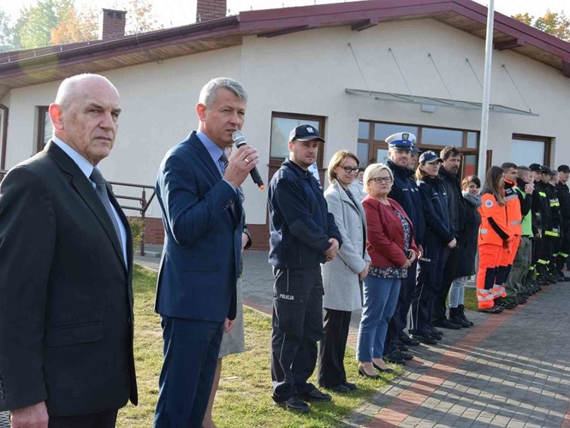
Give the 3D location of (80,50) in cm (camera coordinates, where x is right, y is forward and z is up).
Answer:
(-450, 1529, 360)

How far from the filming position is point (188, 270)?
336 centimetres

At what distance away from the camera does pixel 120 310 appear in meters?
2.60

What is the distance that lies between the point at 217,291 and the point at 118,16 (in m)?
19.8

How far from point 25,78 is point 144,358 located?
1136 centimetres

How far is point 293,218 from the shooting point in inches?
207

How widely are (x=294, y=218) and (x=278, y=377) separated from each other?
1.27m

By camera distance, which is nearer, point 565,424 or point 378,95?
point 565,424

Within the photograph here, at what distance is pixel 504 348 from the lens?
8244 millimetres

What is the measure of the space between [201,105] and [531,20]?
52852 mm

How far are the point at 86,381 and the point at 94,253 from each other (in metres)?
0.46

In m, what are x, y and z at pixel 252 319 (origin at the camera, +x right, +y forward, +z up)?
(-0.40, 8.67, -1.32)

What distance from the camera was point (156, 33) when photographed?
15.0m

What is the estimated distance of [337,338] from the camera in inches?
238

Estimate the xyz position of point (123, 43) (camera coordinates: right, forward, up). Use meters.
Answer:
(-3.52, 15.22, 3.73)

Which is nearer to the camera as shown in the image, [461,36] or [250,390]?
[250,390]

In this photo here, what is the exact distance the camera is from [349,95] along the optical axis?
56.5 feet

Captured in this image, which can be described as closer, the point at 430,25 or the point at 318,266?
the point at 318,266

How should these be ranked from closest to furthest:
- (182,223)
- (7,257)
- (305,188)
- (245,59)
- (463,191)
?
1. (7,257)
2. (182,223)
3. (305,188)
4. (463,191)
5. (245,59)

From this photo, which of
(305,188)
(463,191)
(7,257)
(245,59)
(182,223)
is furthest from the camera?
(245,59)

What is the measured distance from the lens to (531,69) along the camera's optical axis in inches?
751

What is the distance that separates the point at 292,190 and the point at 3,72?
40.5ft

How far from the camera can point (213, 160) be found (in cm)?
354
